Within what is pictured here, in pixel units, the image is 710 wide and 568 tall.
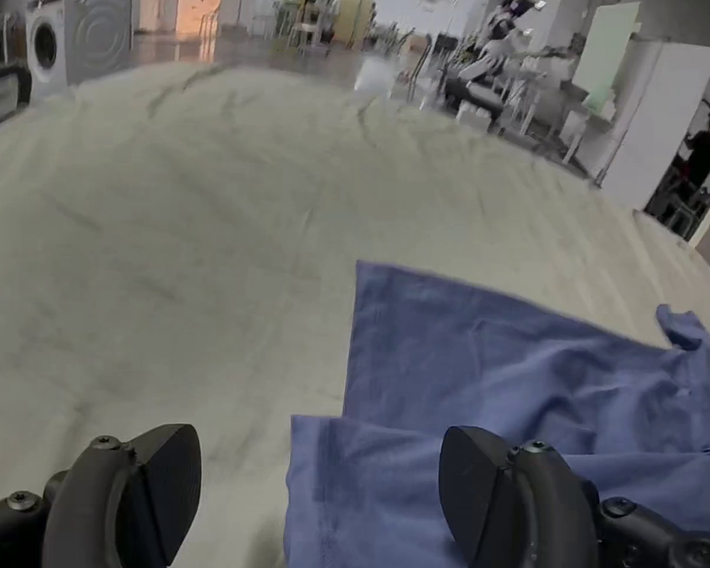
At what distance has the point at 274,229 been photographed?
0.897 ft

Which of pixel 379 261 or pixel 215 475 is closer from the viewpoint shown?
pixel 215 475

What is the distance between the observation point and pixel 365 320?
0.741ft

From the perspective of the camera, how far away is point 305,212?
0.988ft

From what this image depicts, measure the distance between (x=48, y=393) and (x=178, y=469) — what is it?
13.1cm

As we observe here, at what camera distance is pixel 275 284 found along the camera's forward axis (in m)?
0.231

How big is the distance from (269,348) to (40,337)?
15.6 centimetres

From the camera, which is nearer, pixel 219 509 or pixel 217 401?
pixel 219 509

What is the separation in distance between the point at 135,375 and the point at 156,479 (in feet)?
0.383

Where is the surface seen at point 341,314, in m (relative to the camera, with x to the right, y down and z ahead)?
(-0.009, 0.021, 0.227)

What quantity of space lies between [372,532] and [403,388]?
86mm

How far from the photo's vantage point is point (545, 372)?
215 millimetres

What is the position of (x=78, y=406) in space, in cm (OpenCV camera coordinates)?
(-15.0, 6.9, 13.5)

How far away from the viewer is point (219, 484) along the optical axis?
135 mm

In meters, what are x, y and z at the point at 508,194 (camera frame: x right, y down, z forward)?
(0.234, -0.133, 0.469)

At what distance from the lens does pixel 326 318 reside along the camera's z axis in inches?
8.70

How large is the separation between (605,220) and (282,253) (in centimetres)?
65.5

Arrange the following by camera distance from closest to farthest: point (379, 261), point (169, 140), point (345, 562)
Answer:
point (345, 562) < point (379, 261) < point (169, 140)

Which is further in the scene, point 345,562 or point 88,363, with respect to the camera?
point 88,363

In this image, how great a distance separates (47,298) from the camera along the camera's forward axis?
0.170 metres

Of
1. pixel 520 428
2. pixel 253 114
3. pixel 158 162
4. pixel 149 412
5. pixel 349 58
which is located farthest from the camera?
pixel 349 58

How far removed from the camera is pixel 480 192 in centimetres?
44.2

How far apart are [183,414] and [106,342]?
70mm
